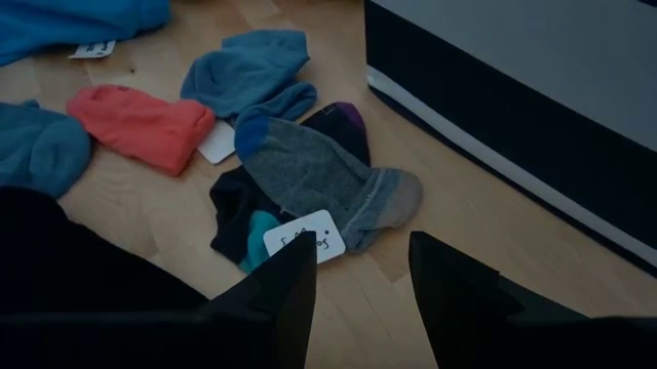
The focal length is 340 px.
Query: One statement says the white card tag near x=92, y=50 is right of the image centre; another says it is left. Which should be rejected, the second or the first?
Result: The first
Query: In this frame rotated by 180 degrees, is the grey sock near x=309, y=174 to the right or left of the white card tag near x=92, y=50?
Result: Left
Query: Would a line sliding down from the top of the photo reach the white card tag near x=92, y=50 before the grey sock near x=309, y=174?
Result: Yes
